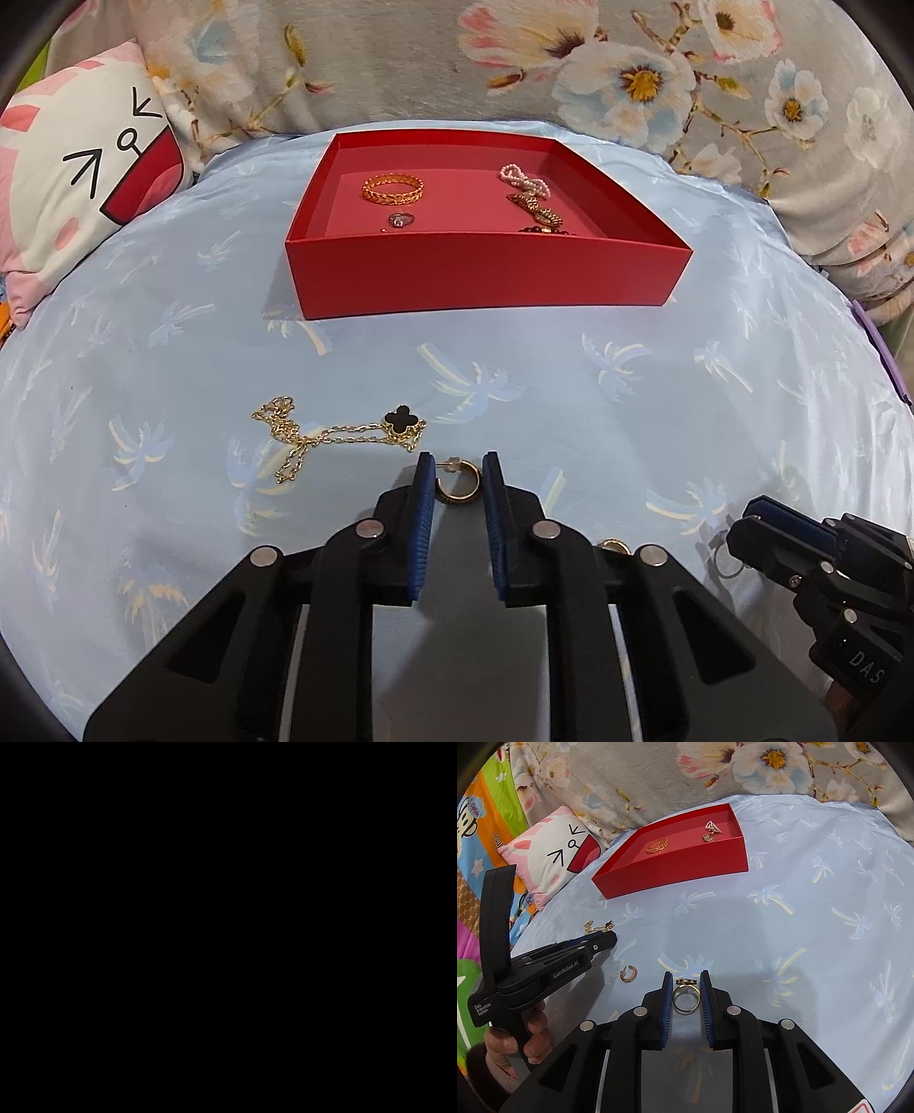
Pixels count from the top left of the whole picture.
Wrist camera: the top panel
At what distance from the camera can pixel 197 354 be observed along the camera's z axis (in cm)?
15.4

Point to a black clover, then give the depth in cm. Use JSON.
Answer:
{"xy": [402, 419], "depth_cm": 14.3}

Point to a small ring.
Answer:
(401, 218)

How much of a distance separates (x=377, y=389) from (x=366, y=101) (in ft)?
1.486

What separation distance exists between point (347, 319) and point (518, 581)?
154 mm

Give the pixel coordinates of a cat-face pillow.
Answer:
[75,189]

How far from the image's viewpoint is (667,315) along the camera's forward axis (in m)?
0.216

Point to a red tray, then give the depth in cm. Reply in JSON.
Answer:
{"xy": [486, 280], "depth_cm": 18.0}

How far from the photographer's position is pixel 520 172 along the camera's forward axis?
32.1 cm

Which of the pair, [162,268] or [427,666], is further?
[162,268]

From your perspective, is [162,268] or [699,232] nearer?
[162,268]

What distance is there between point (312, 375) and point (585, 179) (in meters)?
0.302

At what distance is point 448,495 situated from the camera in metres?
0.123

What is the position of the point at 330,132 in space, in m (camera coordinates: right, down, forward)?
(-0.176, -0.331, 0.381)

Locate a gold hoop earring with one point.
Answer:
[458, 488]

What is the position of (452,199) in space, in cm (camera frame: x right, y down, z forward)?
(-0.4, -15.5, 28.9)

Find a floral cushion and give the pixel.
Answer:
(572, 75)

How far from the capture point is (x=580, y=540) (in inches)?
2.84

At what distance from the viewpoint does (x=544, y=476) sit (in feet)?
0.435

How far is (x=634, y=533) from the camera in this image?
117 millimetres

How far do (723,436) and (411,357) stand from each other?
17.5 centimetres

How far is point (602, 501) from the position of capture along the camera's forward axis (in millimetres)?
126

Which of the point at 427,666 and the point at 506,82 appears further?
the point at 506,82
